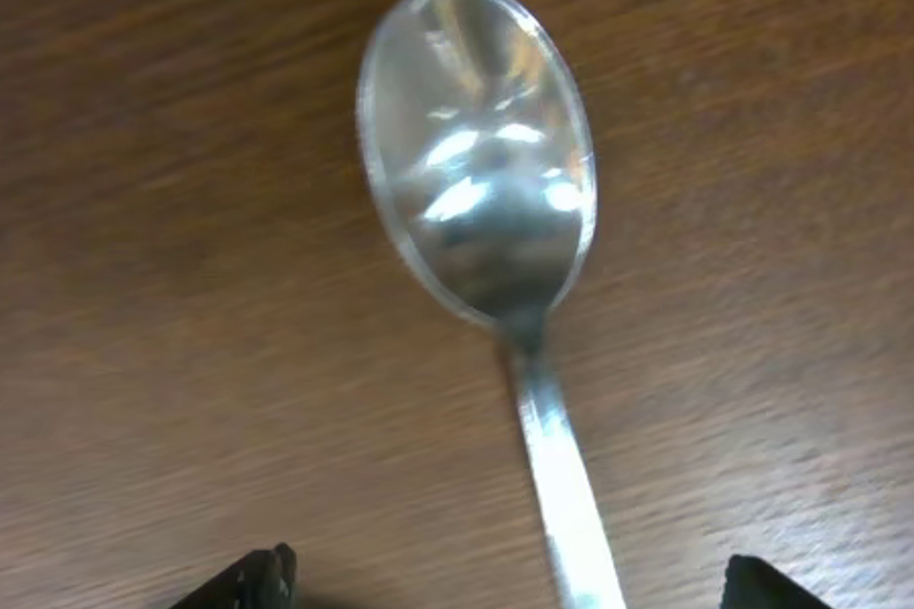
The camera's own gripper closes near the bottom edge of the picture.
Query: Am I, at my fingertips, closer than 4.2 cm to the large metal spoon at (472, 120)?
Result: No
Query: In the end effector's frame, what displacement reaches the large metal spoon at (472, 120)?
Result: 0.6 cm left, 5.7 cm up and 6.7 cm forward
